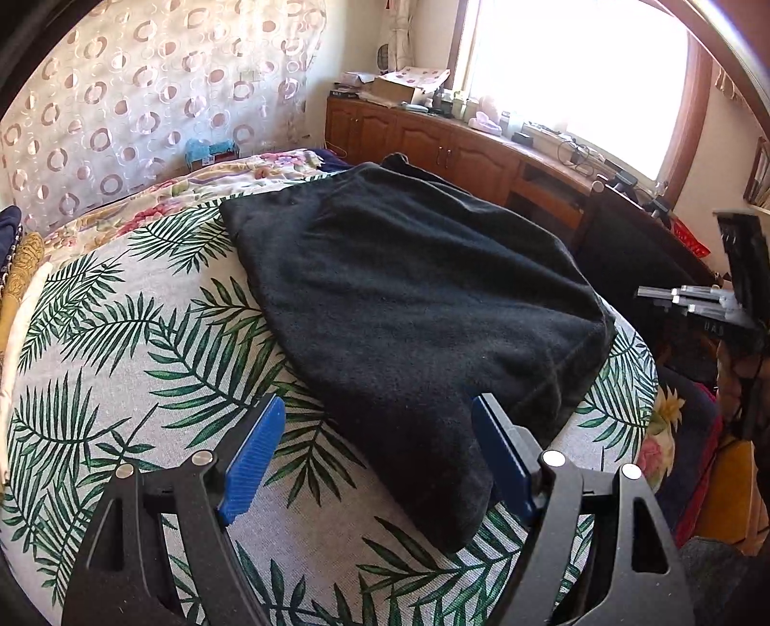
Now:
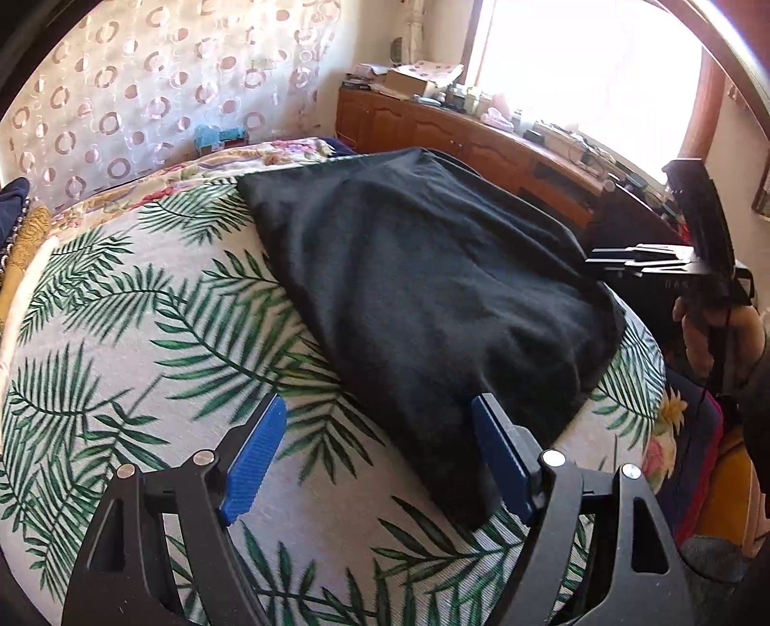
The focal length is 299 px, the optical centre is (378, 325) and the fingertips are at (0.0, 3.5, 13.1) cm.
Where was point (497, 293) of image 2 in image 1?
[479, 313]
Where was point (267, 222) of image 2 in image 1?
[246, 250]
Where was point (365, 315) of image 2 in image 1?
[347, 341]
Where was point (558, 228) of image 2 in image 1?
[545, 238]
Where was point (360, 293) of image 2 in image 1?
[340, 320]
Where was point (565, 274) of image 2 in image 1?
[551, 287]
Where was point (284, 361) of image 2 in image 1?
[270, 390]
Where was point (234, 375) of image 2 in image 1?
[223, 404]
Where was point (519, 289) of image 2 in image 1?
[502, 308]
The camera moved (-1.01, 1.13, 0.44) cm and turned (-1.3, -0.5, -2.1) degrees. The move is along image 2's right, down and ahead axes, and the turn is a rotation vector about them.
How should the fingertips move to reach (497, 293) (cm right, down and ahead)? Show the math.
In image 1: (479, 313)
Lens distortion: too large to triangulate
Depth ≈ 18.9 cm
Right of the camera ≈ 8.0 cm
Down from the camera ≈ -2.2 cm
From the fingertips = (right, down, depth) - fingertips = (8.0, -2.2, 18.9) - (0.0, 3.5, 13.1) = (8.0, -5.7, 5.8) cm
Between the fingers? no
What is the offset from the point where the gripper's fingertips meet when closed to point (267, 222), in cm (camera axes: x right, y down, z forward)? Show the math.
In image 1: (246, 250)
Lens distortion: too large to triangulate
Depth ≈ 22.0 cm
Right of the camera ≈ -9.0 cm
Down from the camera ≈ -8.3 cm
From the fingertips = (right, down, depth) - fingertips = (-9.0, -8.3, 22.0) - (0.0, 3.5, 13.1) = (-9.0, -11.8, 8.9) cm
Between the fingers? no
